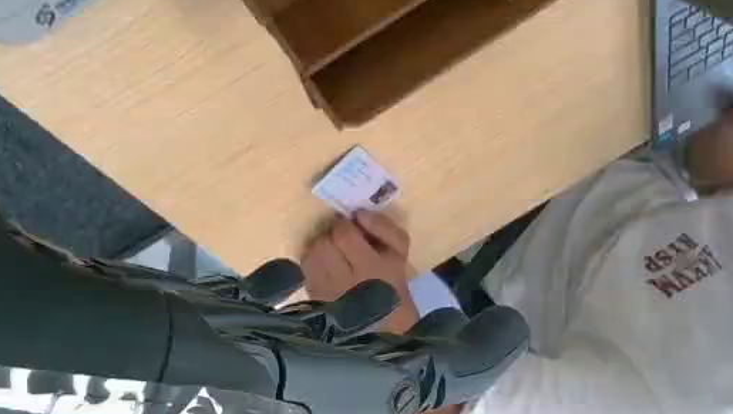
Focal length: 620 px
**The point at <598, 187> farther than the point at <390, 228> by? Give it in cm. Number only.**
26.6

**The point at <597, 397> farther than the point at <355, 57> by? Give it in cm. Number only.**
34.0

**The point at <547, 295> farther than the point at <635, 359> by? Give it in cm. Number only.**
12.6

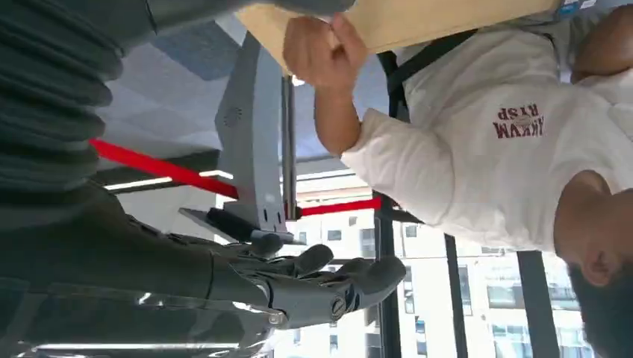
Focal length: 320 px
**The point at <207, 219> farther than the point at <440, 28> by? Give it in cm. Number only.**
72.4

